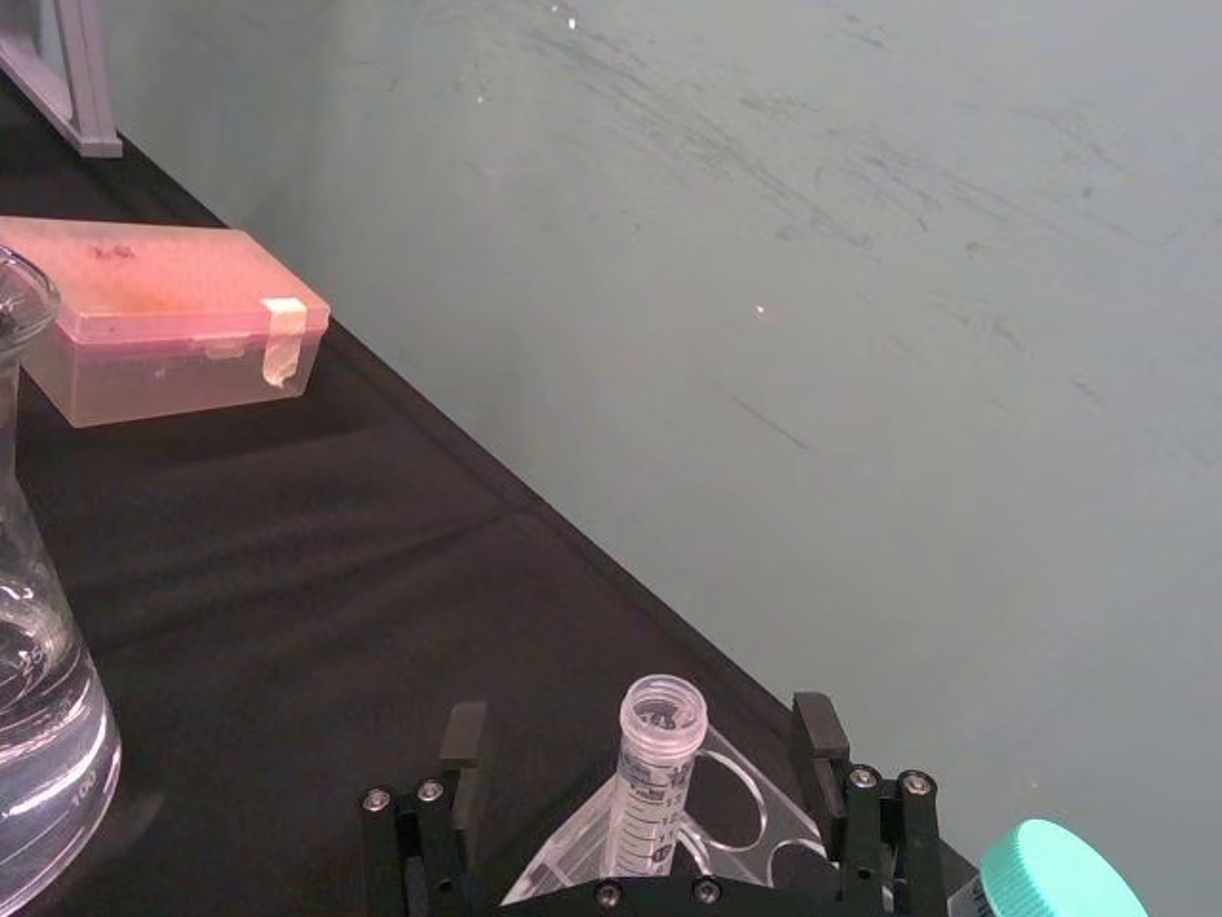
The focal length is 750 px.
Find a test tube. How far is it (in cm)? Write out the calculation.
Position in the image: (663, 715)
Endpoints: (617, 772), (687, 781)
Apparent size = √((687 − 617)² + (781 − 772)²) = 71 px
Actual size ≈ 1.5 cm
Distance = focal length × actual size / apparent size = 750 × 1.5 / 71 = 15.8 cm
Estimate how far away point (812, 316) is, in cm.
65.2
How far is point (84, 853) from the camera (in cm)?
21.2
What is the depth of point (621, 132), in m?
0.707
